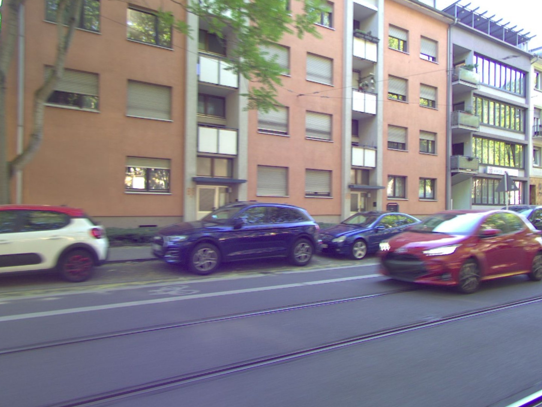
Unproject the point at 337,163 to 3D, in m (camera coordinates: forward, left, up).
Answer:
(19.97, -3.55, 2.05)

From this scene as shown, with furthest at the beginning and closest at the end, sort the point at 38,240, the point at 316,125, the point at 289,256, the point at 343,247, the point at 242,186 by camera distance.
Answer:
the point at 316,125
the point at 242,186
the point at 343,247
the point at 289,256
the point at 38,240

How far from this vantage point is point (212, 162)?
54.5 ft

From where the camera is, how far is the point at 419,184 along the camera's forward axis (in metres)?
24.5

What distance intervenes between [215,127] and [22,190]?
761 centimetres

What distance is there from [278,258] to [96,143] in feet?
27.5

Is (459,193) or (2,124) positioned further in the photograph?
(459,193)

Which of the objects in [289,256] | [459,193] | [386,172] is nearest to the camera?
[289,256]

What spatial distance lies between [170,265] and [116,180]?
6460 mm

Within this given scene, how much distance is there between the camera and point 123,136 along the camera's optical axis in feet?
46.6

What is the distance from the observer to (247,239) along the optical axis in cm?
915

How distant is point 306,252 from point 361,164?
12.2m

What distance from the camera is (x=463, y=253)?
677 cm

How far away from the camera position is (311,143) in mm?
19088

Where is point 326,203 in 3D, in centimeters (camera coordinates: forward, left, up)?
(1967, -293, 0)

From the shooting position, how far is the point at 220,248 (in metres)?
8.73

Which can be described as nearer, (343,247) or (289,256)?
(289,256)

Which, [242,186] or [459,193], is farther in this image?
[459,193]

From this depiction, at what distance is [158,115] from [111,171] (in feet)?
9.54

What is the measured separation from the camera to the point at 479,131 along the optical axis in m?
27.0

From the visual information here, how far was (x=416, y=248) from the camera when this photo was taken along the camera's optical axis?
7.26m

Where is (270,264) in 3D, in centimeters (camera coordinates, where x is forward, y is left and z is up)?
(966, 1, -154)

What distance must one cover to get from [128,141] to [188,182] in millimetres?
2791
